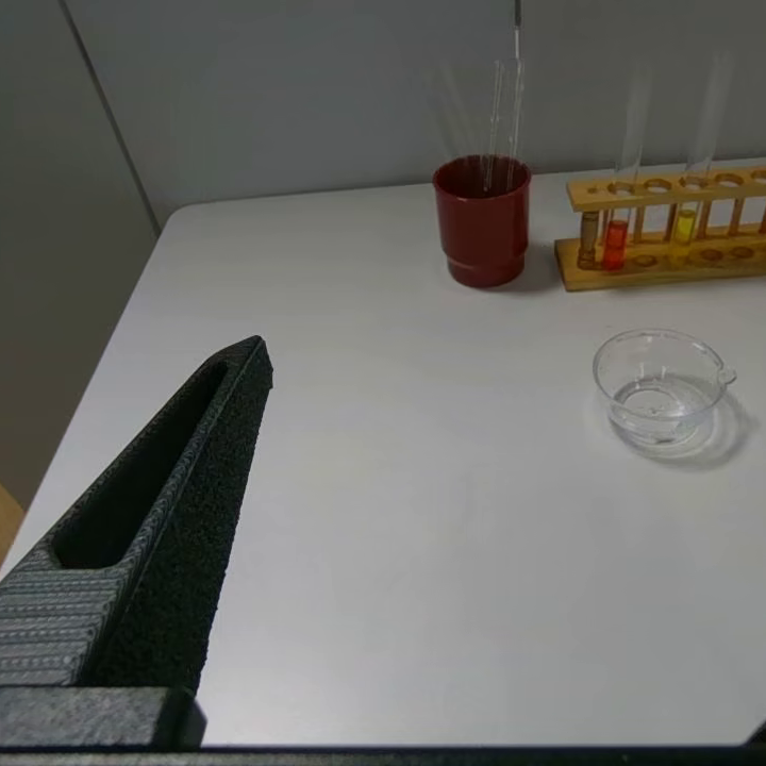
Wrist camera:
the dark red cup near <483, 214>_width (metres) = 0.07
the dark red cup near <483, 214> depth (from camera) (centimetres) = 54
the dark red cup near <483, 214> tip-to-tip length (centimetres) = 11
